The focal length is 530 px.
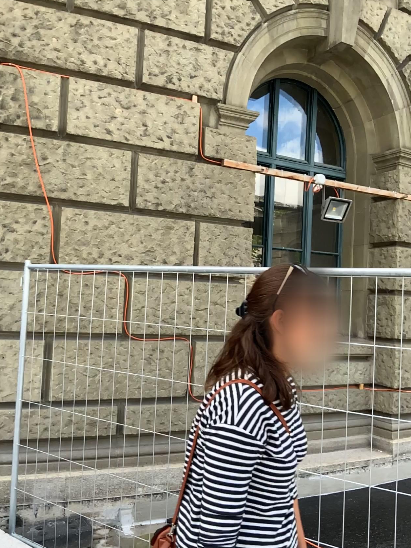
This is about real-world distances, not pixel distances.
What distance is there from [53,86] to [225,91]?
4.79ft

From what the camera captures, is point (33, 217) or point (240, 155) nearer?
point (33, 217)

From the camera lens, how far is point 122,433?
162 inches

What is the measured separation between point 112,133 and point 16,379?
2.00 m

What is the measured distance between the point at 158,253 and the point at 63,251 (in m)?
0.75

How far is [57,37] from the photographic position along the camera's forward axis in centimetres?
404

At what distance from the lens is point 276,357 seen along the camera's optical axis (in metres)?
1.32

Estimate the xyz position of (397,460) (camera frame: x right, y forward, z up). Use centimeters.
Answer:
(78, 213, -76)

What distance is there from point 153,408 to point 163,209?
161 centimetres

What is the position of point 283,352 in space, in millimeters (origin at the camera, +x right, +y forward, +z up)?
(198, 1321, -197)

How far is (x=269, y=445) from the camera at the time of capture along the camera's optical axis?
4.21 feet

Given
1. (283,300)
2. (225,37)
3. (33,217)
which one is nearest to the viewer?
(283,300)

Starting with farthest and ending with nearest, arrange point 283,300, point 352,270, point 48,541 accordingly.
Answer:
point 48,541, point 352,270, point 283,300

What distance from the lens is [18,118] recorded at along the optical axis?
3.90 metres

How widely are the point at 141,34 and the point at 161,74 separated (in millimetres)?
344

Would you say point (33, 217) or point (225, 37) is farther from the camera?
point (225, 37)

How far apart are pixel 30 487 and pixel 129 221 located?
211 centimetres

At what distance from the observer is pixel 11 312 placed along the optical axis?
387 cm

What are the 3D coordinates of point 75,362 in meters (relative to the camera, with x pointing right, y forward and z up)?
(-0.99, 4.00, -0.67)

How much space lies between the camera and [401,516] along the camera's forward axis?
212 cm

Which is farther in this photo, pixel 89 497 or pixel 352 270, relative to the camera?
pixel 89 497

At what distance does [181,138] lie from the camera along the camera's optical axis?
439 centimetres

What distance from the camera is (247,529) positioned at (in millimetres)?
1231
